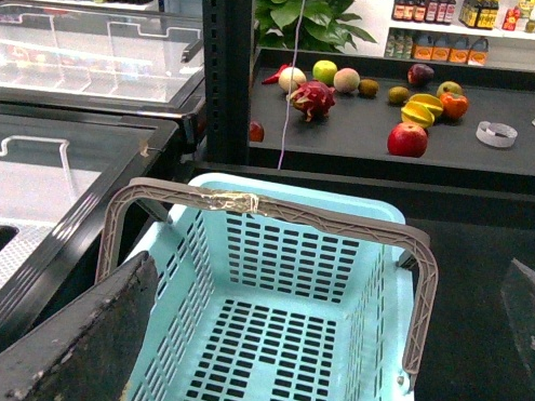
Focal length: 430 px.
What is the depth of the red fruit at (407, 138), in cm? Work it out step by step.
Real size ~ 9.3 cm
Edge pixels: (388, 137), (427, 141)
Size in pixels = sqrt((427 - 388)**2 + (141 - 137)**2) = 39 px
Distance = focal length * real size / size in pixels = 430 * 9.3 / 39 = 102.5 cm
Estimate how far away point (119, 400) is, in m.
0.09
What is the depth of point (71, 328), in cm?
7.1
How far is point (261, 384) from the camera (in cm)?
55.6
